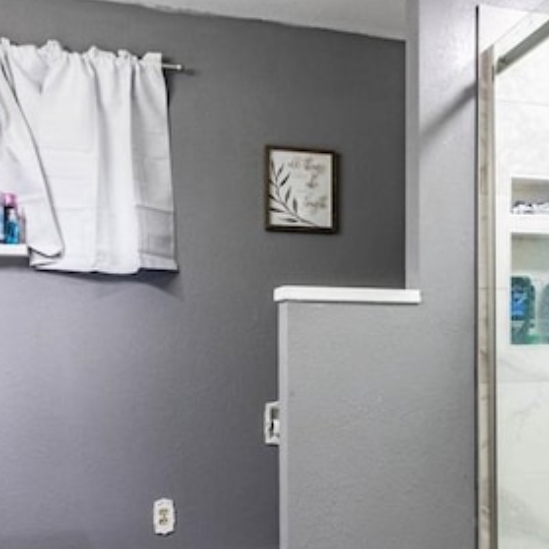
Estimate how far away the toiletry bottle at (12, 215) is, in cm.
248.6
